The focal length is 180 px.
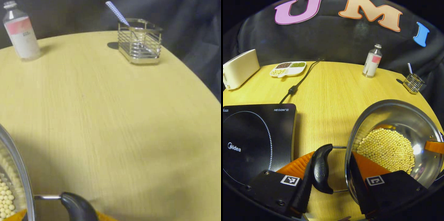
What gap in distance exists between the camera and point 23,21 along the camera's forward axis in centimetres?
31.1

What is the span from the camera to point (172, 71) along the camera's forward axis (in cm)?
39.0

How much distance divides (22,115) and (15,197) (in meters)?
0.158

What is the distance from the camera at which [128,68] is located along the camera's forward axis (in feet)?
1.230

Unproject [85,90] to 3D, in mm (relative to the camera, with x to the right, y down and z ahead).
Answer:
(-45, -42, 309)

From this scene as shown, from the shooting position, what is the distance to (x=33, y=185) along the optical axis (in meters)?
0.174

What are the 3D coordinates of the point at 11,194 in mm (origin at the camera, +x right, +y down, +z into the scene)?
(-105, 104, 143)

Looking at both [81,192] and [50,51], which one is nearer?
[81,192]

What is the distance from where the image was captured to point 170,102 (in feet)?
1.002

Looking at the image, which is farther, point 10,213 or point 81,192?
point 81,192

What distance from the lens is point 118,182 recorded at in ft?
0.628

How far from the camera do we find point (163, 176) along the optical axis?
0.202m

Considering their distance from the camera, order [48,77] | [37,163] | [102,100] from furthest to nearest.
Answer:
[48,77] > [102,100] > [37,163]

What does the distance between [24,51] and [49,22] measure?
0.695 ft

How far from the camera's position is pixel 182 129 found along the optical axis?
26.2 centimetres

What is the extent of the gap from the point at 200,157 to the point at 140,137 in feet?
0.338

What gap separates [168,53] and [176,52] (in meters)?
0.305

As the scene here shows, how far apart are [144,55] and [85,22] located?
0.296m

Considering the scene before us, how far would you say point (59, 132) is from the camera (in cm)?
23.6

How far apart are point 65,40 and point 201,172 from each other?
0.518m

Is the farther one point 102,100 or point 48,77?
point 48,77

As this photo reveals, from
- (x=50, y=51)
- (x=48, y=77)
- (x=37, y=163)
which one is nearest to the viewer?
(x=37, y=163)

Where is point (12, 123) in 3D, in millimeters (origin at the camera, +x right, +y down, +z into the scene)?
(-156, 19, 242)
